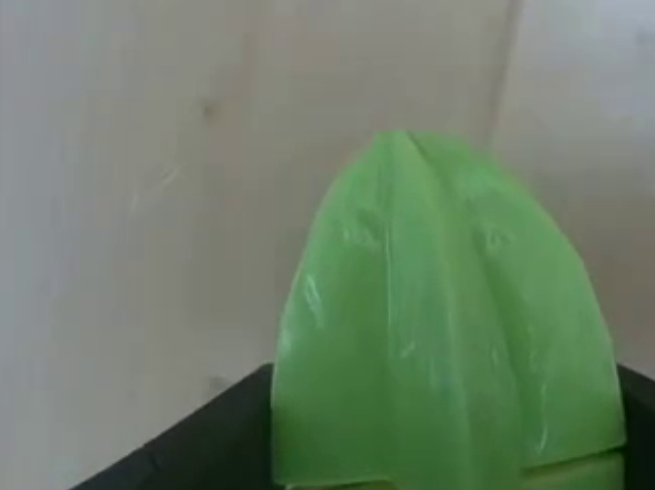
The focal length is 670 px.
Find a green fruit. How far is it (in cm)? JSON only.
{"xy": [446, 371], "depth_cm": 8.4}
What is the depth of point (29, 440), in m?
0.138
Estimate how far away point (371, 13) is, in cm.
11.1
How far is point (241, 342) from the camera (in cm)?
12.8
